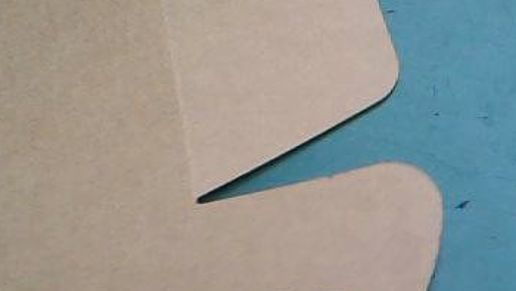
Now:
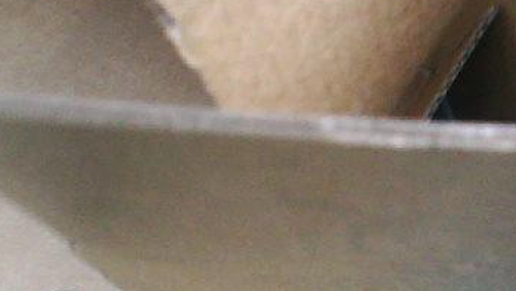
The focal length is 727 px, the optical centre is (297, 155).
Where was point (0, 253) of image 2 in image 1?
out of view
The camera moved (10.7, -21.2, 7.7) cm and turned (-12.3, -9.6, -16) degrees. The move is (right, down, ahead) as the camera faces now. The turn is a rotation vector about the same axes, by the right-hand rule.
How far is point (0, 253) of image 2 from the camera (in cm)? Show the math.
In image 1: out of view, so can't triangulate
Depth ~ 25.7 cm
